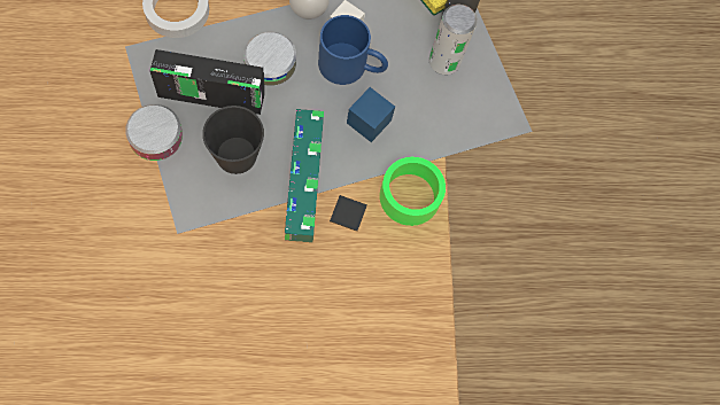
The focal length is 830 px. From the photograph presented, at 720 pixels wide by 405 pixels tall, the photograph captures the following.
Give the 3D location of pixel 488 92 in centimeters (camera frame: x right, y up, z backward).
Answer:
(21.1, 18.1, -137.7)

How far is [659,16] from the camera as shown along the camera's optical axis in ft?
7.632

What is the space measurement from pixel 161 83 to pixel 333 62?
27.0cm

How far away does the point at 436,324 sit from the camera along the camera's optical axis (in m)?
1.237

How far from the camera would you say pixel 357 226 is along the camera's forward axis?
1.275 metres

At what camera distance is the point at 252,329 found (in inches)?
47.64

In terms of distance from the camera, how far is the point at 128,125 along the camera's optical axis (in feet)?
4.152

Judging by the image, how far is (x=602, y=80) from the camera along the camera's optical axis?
7.354 feet

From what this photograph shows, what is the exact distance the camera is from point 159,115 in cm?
127.6

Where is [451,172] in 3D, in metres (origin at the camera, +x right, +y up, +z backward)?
(0.232, 0.076, -2.113)

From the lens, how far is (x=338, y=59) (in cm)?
128.4

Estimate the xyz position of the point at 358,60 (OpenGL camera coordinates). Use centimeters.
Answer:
(-0.2, 22.3, -129.8)

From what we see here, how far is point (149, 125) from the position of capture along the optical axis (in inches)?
49.94
